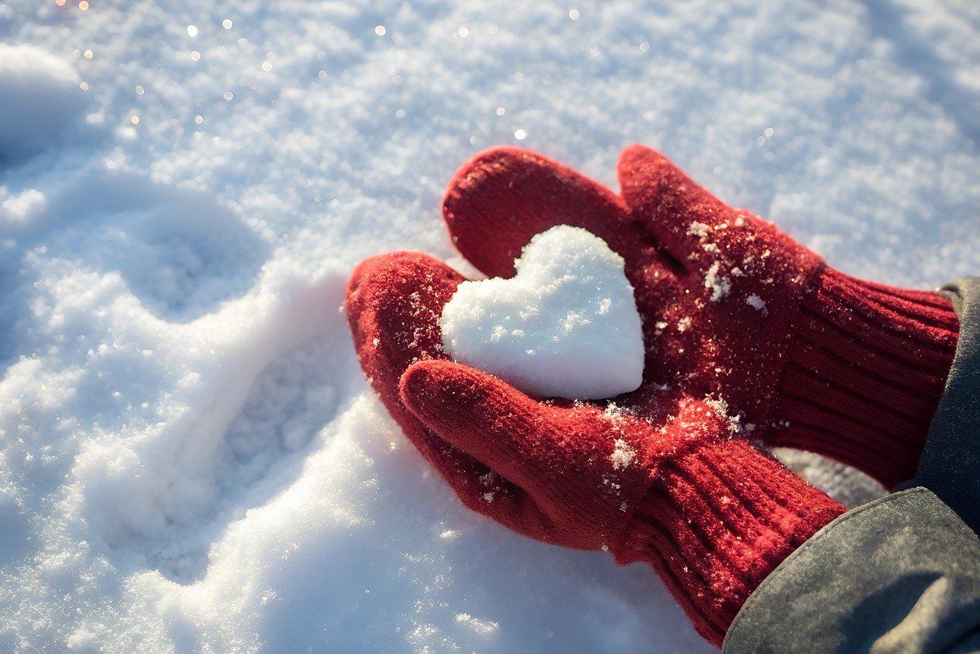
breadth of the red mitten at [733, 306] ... 3.5 inches.
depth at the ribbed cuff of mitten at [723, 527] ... 17.1 inches.
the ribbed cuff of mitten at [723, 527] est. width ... 2.9 inches.
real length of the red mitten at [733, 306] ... 9.9 inches.
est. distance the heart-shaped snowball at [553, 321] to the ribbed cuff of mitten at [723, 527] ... 4.7 inches.
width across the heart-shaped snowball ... 3.6 inches.
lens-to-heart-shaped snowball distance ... 18.6 inches.
